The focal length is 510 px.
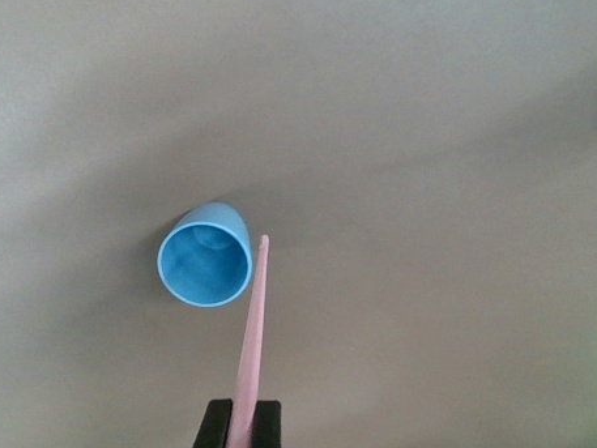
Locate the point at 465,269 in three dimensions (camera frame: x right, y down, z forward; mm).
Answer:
(180, 50, 551)

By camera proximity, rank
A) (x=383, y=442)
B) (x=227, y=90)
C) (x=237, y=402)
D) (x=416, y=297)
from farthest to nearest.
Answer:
(x=383, y=442) > (x=416, y=297) > (x=227, y=90) > (x=237, y=402)

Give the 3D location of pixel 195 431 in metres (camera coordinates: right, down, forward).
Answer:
(-0.125, 0.253, 0.600)

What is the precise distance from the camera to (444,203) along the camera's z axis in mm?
525

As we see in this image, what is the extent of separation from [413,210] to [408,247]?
0.040 metres

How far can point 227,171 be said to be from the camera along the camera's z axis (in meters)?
0.502

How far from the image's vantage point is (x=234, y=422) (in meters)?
0.141

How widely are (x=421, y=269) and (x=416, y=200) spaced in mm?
78

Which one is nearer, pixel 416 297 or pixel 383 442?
pixel 416 297

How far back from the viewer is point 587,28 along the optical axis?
47.9 centimetres

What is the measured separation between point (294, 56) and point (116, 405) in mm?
439

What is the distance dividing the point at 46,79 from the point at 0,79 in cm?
4.3

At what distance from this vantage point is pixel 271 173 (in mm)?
505

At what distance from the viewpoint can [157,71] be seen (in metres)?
0.468

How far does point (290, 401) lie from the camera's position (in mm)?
594

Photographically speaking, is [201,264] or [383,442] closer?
[201,264]

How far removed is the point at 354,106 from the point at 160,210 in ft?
0.719

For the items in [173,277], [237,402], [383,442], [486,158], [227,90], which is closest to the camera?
[237,402]

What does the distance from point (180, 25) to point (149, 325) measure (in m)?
0.312

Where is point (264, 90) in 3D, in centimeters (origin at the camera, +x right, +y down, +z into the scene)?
(-3.2, -12.5, 48.0)

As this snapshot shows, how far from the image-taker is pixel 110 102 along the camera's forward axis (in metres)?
0.474

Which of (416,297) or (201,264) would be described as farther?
(416,297)

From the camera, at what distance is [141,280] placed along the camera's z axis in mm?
532
